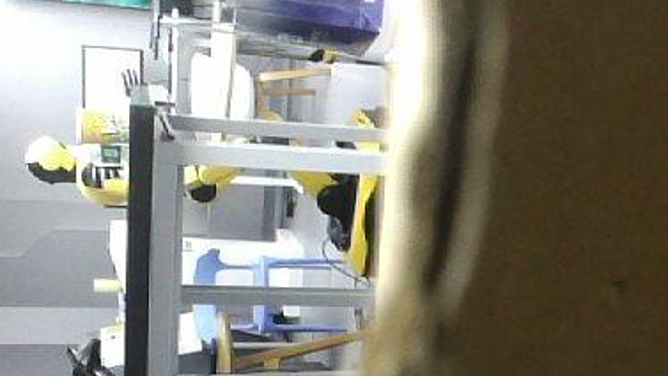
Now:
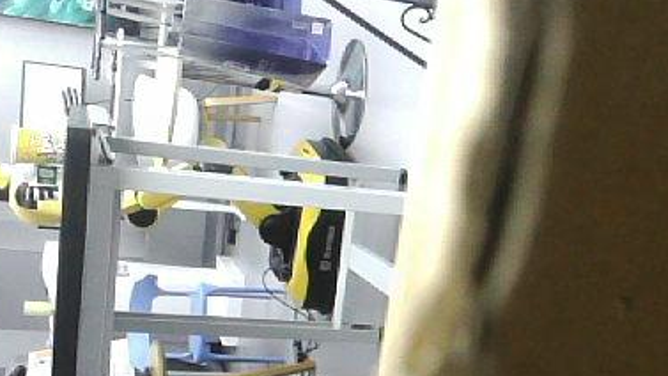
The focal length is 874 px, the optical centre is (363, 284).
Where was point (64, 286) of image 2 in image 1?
[133, 263]
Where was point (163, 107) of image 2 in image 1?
[220, 84]
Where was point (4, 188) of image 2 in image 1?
[71, 170]
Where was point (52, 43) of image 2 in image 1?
[110, 26]
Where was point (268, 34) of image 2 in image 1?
[321, 5]
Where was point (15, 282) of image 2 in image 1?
[85, 261]
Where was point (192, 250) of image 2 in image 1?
[252, 224]
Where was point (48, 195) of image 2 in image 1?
[114, 175]
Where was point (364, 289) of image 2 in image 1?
hidden
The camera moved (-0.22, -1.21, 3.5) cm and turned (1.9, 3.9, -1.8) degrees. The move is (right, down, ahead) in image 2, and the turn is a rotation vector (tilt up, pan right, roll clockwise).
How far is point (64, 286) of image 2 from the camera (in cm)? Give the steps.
Same point in image 1: (133, 263)
Lens distortion: small
Corrected for the turn = (133, 263) rotated by (-1.9, -3.9, 1.8) degrees = (69, 284)
Disparity in x = 69 - 64 = 5 px, too small to triangulate
Depth by eye ≈ 180.7 cm
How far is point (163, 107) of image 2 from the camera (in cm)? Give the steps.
Same point in image 1: (220, 84)
Lens distortion: small
Corrected for the turn = (220, 84) rotated by (-1.9, -3.9, 1.8) degrees = (165, 106)
Disparity in x = 165 - 163 = 2 px, too small to triangulate
Depth by eye ≈ 349.8 cm
